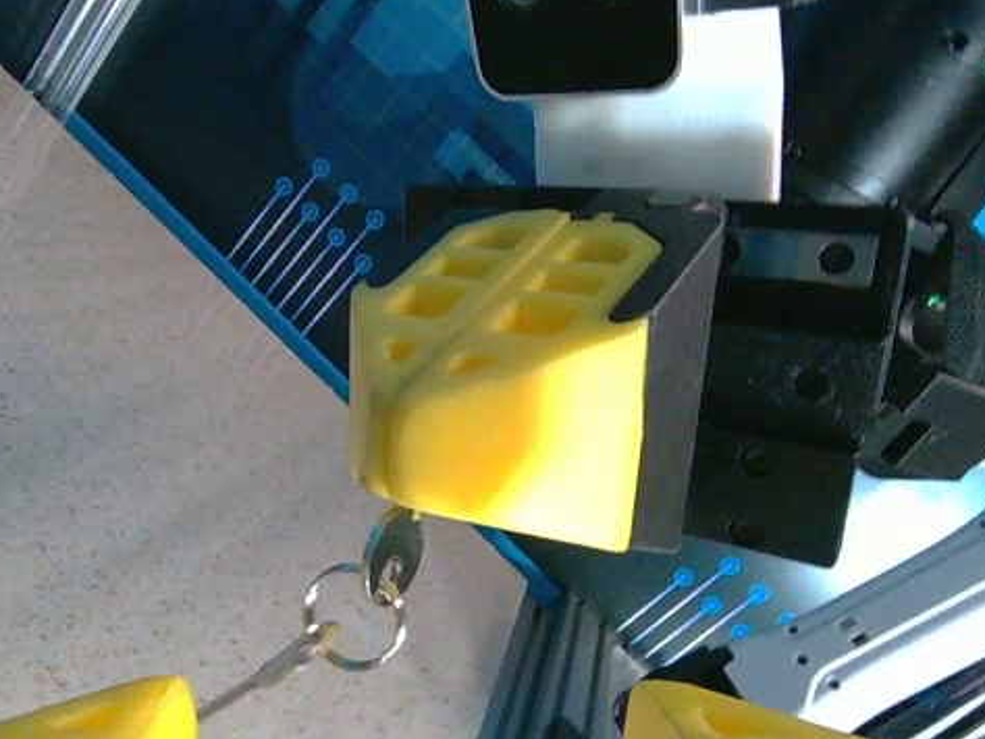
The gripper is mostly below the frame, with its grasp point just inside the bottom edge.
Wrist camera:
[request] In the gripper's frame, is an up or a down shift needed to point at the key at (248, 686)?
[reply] You'd move down.
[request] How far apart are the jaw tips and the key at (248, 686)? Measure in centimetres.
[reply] Distance is 32.7 cm.
